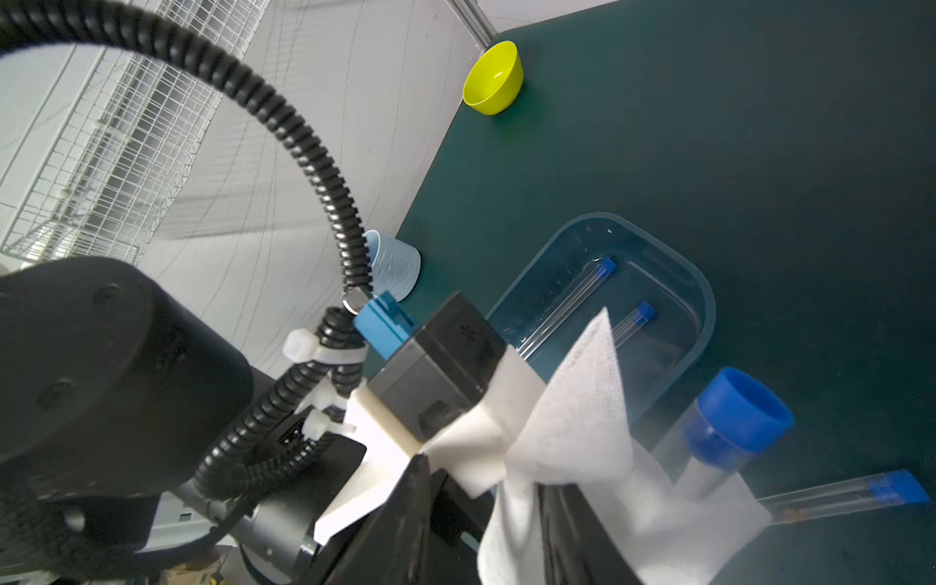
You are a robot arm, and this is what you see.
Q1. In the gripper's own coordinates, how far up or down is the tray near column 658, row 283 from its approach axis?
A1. 5.2 centimeters down

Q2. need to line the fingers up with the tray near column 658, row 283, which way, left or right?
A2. right

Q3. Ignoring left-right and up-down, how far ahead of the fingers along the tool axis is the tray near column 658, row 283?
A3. 22.6 centimeters

